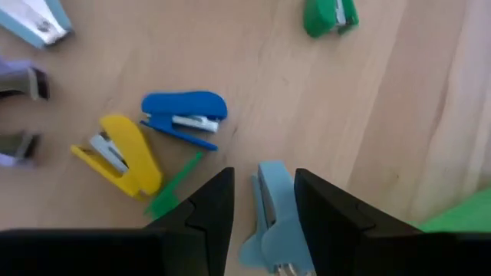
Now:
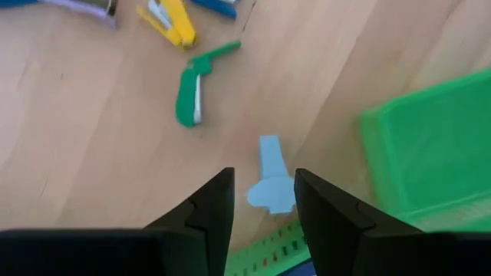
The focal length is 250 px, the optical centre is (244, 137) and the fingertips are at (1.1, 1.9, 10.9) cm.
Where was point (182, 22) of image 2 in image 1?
[142, 166]
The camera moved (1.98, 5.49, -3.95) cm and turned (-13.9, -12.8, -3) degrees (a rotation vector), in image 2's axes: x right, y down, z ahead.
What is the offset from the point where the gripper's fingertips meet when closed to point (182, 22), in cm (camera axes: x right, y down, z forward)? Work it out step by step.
Same point in image 1: (142, 166)
Lens distortion: small
With the camera's turn undone = (142, 166) rotated by (13.9, 12.8, 3) degrees = (203, 101)
Parallax in y = 101 − 22 = 79 px
Pixels from centre = 101 − 137 = -36 px
Depth = (focal length × move down − pixels from centre × move ahead) ÷ parallax = (250 × 5.49 − (-36) × (-3.95)) ÷ 79 = (1372.5 − 142.2) ÷ 79 = 1230.3 ÷ 79 = 15.6 cm
Right of the camera = (x − centre x) × depth ÷ focal length = (182 − 244) × 15.6 ÷ 250 = -3.9 cm
Down from the camera = (y − centre y) × depth ÷ focal length = (22 − 137) × 15.6 ÷ 250 = -7.2 cm
Offset = (right, down, depth) − fingertips = (-3.9, -7.2, 15.6) − (1.1, 1.9, 10.9) = (-5.0, -9.1, 4.7) cm
Would closing now pinch that exact spot? no
